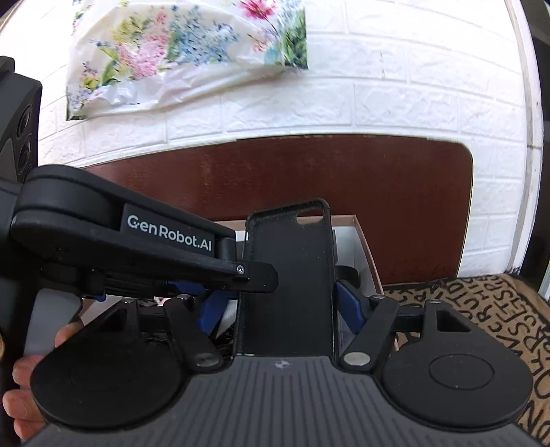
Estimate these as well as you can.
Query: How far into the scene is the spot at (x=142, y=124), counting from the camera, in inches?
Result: about 14.6 inches
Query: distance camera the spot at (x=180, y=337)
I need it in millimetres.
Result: about 64 millimetres
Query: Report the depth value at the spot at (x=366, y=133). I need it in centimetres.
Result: about 32.8 centimetres
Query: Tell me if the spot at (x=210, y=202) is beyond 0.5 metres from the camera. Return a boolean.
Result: false
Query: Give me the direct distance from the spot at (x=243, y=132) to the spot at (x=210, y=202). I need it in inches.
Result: about 4.6 inches
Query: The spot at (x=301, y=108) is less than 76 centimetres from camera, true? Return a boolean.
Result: true
